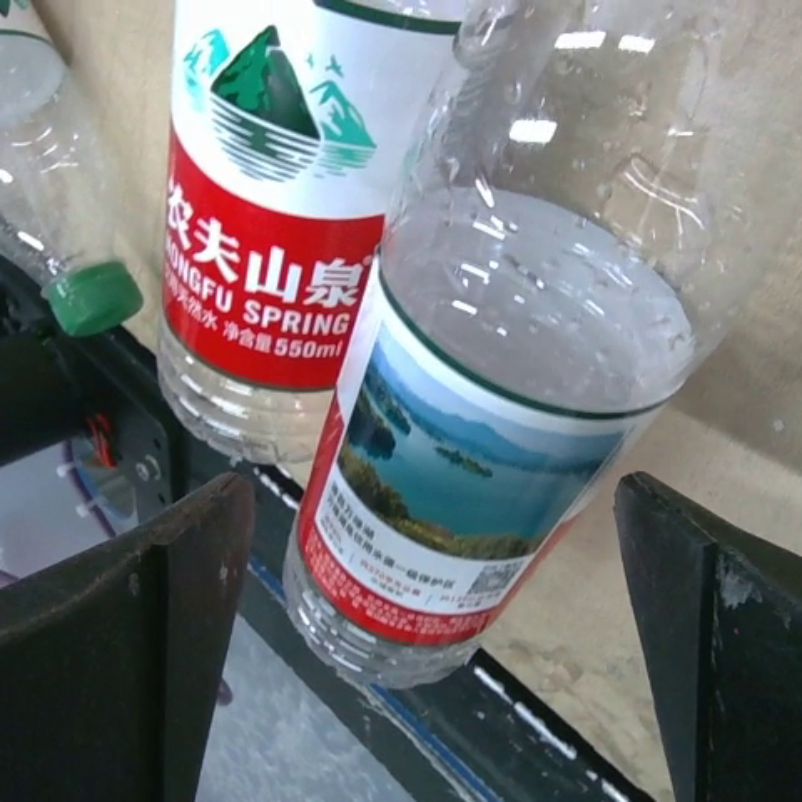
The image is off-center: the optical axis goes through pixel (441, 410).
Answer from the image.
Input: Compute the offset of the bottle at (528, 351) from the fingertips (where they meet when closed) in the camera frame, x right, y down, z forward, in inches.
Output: 0.6, -1.0, -1.5
